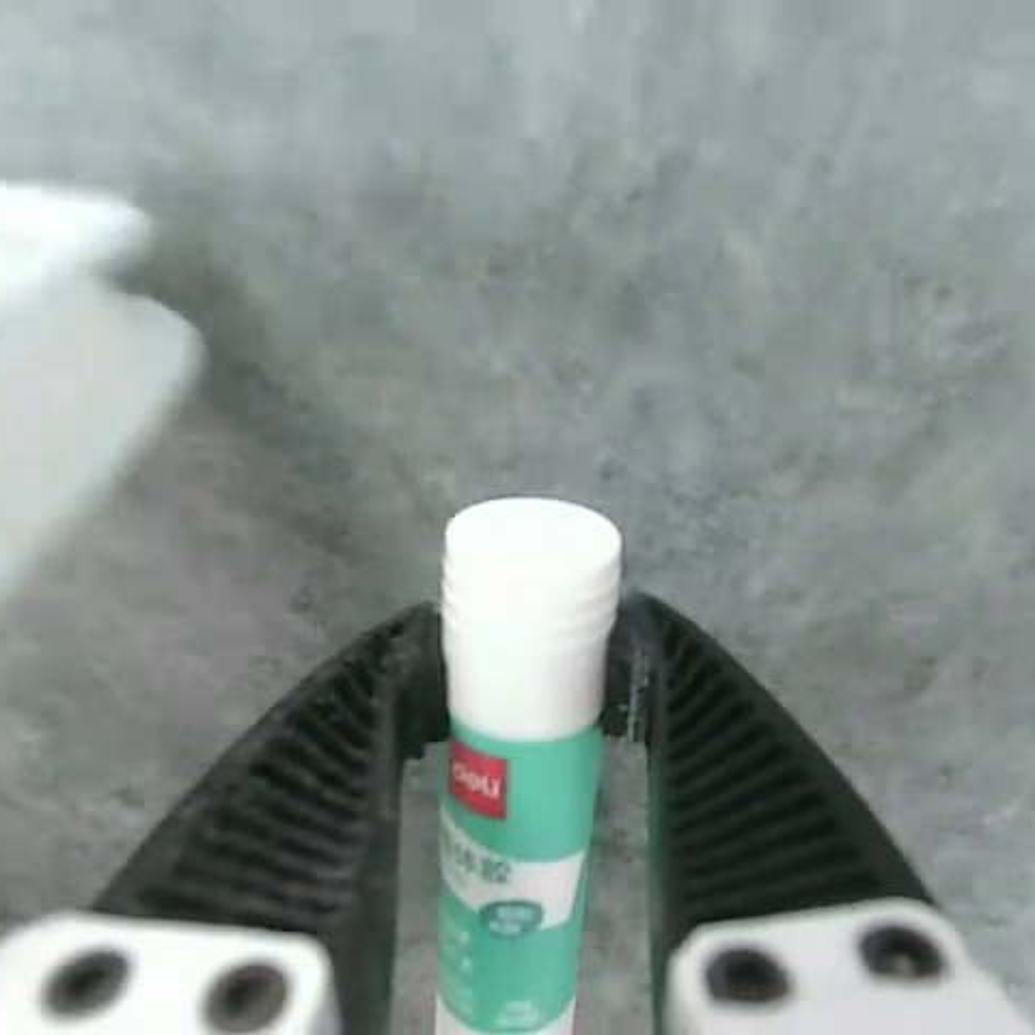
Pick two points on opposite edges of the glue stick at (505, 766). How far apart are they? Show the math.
Actual span ≈ 1.9 cm
Edges: (449, 765), (597, 768)
Span in pixels = sqrt((597 - 449)^2 + (768 - 765)^2) = 148 px
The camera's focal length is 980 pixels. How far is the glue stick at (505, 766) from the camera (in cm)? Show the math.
Distance from the camera = focal length * actual span / span in pixels = 980 * 1.9 / 148 = 12.6 cm
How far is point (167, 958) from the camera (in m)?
0.073
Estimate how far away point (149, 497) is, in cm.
13.6
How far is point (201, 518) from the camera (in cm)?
13.6
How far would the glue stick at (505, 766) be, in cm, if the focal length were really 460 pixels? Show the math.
Distance from the camera = focal length * actual span / span in pixels = 460 * 1.9 / 148 = 5.9 cm
